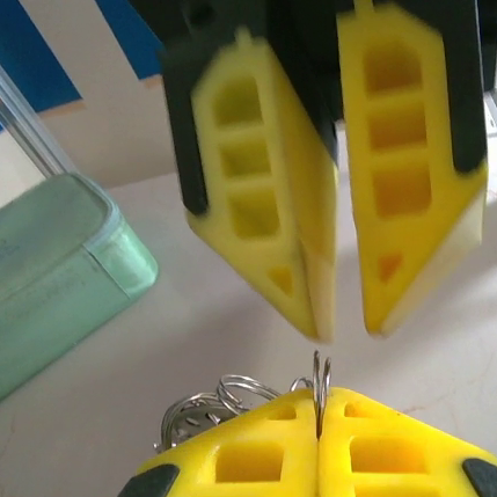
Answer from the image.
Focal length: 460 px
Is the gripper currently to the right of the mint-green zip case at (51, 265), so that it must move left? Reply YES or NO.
YES
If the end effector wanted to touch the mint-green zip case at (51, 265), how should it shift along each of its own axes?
left: 25.6 centimetres, then down: 13.4 centimetres, then forward: 31.2 centimetres
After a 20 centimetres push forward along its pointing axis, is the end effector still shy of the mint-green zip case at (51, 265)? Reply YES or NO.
YES
